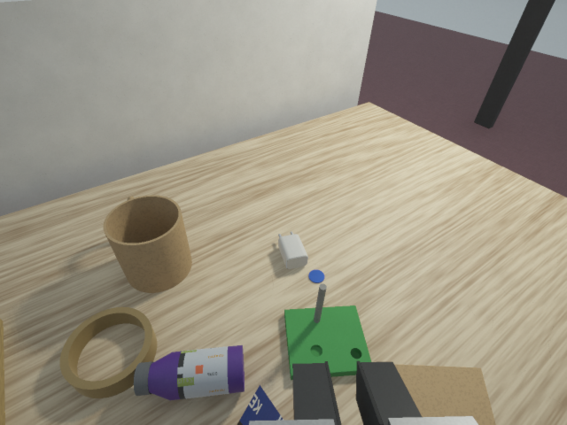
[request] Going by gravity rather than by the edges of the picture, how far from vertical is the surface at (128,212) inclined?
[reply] 0°
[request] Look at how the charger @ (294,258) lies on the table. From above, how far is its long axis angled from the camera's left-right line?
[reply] 74°
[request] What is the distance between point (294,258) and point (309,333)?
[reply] 105 mm
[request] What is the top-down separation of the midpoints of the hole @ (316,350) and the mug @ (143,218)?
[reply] 245 mm
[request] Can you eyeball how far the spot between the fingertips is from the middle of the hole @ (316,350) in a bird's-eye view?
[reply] 133 mm
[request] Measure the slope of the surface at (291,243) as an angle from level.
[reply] 0°
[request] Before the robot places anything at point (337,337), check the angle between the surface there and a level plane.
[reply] 0°
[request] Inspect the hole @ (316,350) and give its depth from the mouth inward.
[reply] 5 mm
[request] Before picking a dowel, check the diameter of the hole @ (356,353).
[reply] 13 mm
